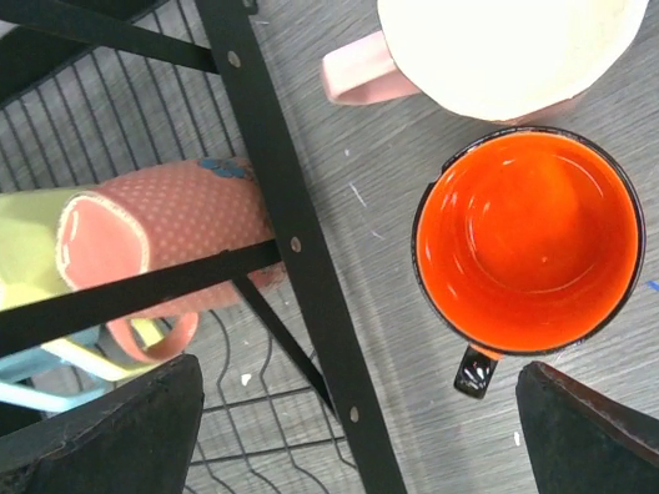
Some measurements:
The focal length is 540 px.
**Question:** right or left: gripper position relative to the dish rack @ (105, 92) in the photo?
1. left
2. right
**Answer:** 2

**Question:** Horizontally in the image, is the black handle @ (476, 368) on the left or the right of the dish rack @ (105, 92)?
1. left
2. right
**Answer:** 2

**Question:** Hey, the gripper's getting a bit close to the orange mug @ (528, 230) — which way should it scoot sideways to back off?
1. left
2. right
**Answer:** 1

